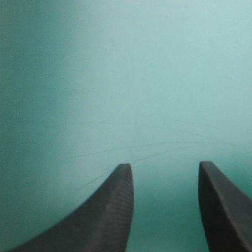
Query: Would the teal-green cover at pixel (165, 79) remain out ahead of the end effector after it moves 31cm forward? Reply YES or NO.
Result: NO
